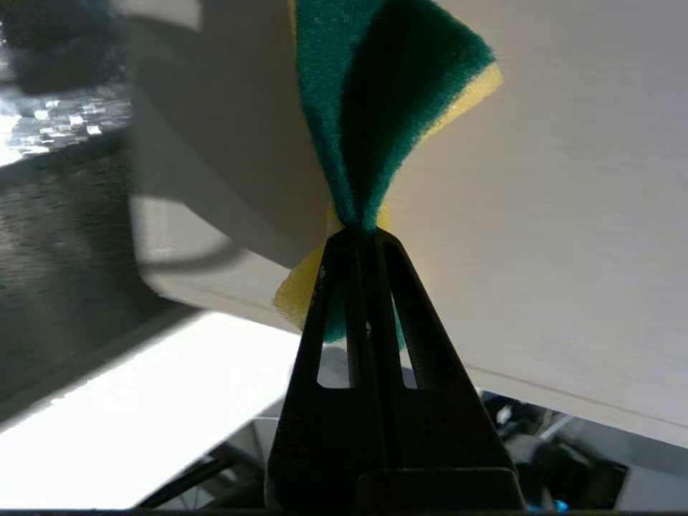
farthest of the spot at pixel column 59, row 96 and the board at pixel column 579, row 215: The spot at pixel column 59, row 96
distance the board at pixel column 579, row 215 to the spot at pixel column 557, row 125: 1.1 in
lens-to-spot at pixel column 116, row 153 distance: 14.0 in
the spot at pixel column 576, row 193–the spot at pixel column 20, row 84 distance: 13.9 in
camera depth of the spot at pixel column 507, row 127: 5.5 in
larger camera distance the spot at pixel column 557, row 125 or the spot at pixel column 20, row 84: The spot at pixel column 20, row 84
